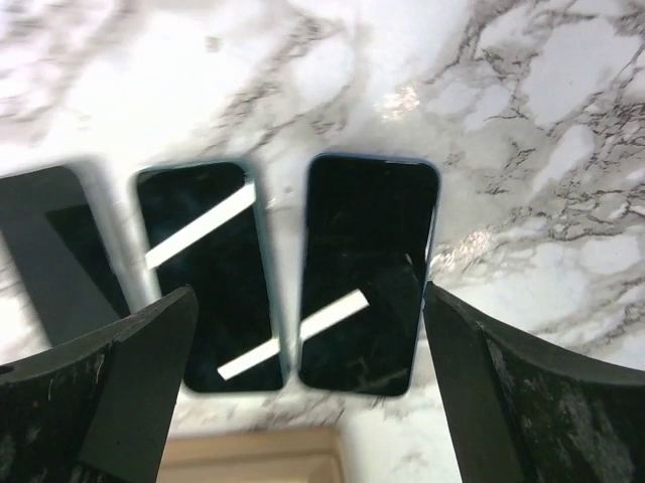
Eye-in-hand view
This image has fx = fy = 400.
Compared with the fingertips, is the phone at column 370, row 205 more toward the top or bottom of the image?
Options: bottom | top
top
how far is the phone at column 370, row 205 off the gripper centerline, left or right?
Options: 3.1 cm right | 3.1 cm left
3.1 cm right
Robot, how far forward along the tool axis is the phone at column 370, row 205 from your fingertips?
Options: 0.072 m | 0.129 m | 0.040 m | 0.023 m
0.072 m
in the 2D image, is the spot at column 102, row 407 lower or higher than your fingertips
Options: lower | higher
lower
